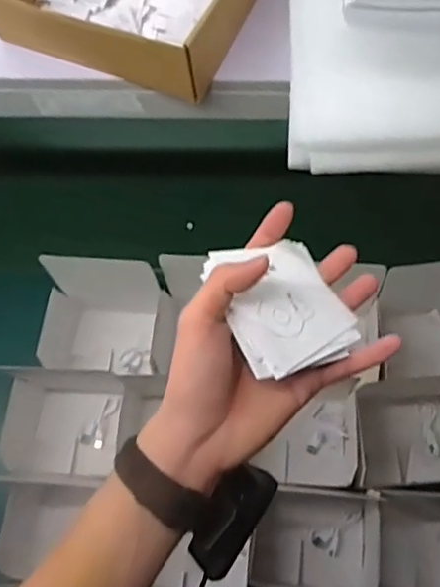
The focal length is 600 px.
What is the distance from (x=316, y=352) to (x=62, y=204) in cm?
80.6

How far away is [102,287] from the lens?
3.049ft

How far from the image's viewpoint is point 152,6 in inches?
21.29

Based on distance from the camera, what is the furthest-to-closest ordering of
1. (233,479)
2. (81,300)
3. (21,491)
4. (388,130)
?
(81,300) > (21,491) > (388,130) > (233,479)

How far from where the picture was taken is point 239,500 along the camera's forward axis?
400mm

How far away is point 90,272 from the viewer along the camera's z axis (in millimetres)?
912

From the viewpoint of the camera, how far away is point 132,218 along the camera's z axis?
1127mm

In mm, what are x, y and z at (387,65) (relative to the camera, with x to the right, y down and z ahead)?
(130, -177, 442)

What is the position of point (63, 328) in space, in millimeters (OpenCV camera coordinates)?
(-229, 50, 914)

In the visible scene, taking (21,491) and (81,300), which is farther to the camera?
(81,300)

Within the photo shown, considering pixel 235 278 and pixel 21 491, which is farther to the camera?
pixel 21 491

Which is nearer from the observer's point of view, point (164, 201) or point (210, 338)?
point (210, 338)

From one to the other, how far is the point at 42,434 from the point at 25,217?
0.389m

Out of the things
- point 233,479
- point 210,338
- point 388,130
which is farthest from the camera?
point 388,130

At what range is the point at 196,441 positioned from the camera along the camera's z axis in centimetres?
37.1

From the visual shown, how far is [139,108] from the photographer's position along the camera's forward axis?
1.857ft

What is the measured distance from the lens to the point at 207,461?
0.376 meters

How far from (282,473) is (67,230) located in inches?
22.79

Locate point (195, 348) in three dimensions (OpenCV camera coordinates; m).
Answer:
(-0.014, 0.032, 0.364)

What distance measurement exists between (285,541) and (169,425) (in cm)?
50.9

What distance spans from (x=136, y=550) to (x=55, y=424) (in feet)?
1.813

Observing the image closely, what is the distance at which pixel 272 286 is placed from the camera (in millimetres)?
409

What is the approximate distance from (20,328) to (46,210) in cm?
21.6
